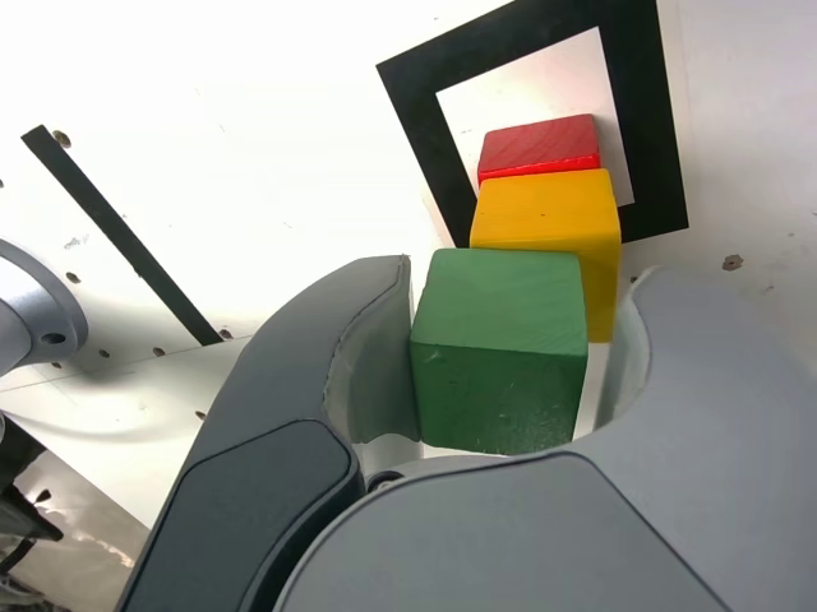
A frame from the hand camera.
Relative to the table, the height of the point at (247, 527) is 17.7cm.
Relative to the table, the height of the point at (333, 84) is 0.0cm.
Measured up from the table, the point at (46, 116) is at 0.0cm.
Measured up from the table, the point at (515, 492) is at 16.9cm.
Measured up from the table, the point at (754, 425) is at 15.4cm.
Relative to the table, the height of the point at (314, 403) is 15.6cm.
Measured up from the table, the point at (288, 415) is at 15.9cm.
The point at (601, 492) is 16.7cm above the table.
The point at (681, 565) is 17.5cm above the table.
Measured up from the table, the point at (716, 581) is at 17.6cm.
